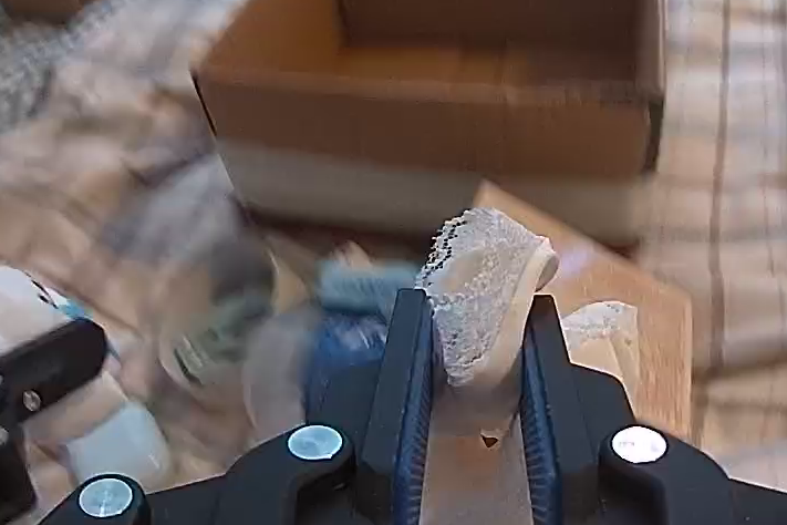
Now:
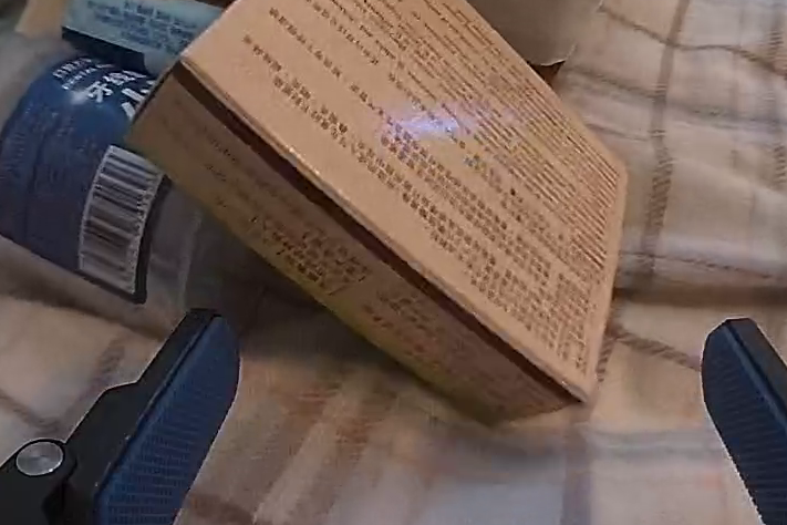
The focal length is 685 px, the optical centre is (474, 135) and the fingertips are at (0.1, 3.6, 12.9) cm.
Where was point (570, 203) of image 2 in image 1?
[655, 333]
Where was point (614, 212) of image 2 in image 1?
[686, 329]
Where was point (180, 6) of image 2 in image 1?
[393, 272]
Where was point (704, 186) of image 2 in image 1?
[747, 294]
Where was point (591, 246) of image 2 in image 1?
[673, 355]
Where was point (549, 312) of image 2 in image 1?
[652, 400]
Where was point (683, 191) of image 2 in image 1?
[733, 301]
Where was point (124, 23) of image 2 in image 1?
[362, 292]
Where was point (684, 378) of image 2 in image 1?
[756, 417]
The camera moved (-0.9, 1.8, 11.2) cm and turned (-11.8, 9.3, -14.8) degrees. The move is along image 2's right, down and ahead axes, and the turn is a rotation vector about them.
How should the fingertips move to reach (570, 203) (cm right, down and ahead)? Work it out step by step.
Same point in image 1: (655, 333)
Lens distortion: too large to triangulate
Depth ≈ 15.8 cm
Right of the camera = (x − centre x) × depth / focal length = (570 − 474) × 15.8 / 685 = 2.2 cm
Down from the camera = (y − centre y) × depth / focal length = (203 − 135) × 15.8 / 685 = 1.6 cm
Offset = (right, down, depth) − fingertips = (2.2, 1.6, 15.8) − (0.1, 3.6, 12.9) = (2.1, -2.0, 2.9) cm
Between the fingers? no
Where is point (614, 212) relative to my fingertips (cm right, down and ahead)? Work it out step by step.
Same point in image 1: (686, 329)
Lens distortion: too large to triangulate
Depth ≈ 17.1 cm
Right of the camera = (x − centre x) × depth / focal length = (614 − 474) × 17.1 / 685 = 3.5 cm
Down from the camera = (y − centre y) × depth / focal length = (212 − 135) × 17.1 / 685 = 1.9 cm
Offset = (right, down, depth) − fingertips = (3.5, 1.9, 17.1) − (0.1, 3.6, 12.9) = (3.4, -1.7, 4.2) cm
Between the fingers? no
